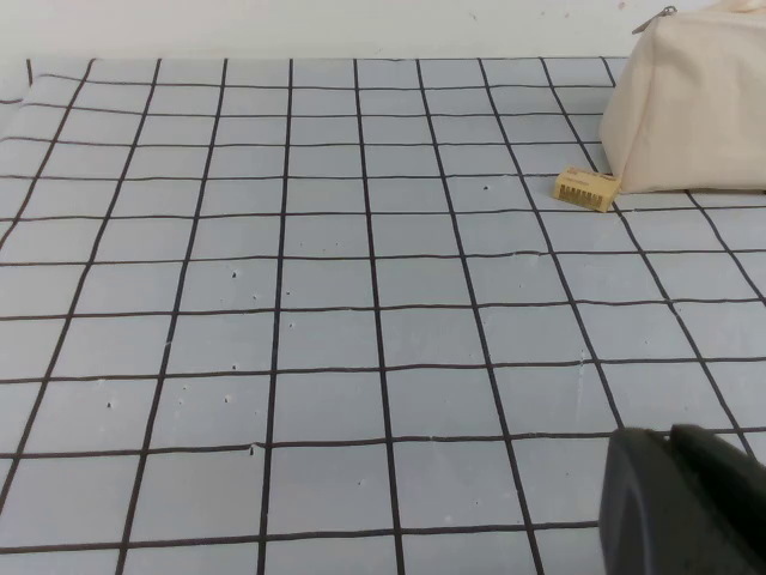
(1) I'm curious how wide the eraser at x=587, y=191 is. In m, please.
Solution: 0.023 m
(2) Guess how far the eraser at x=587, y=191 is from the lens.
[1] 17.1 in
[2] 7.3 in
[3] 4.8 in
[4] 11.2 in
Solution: 1
